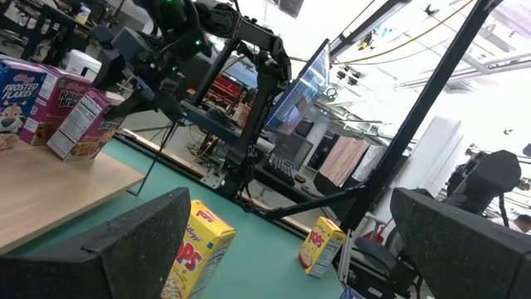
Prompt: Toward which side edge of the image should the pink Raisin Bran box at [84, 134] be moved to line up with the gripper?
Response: right

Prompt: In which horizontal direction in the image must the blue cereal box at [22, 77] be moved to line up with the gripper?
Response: right

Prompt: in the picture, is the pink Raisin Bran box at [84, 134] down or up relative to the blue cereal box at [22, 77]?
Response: down

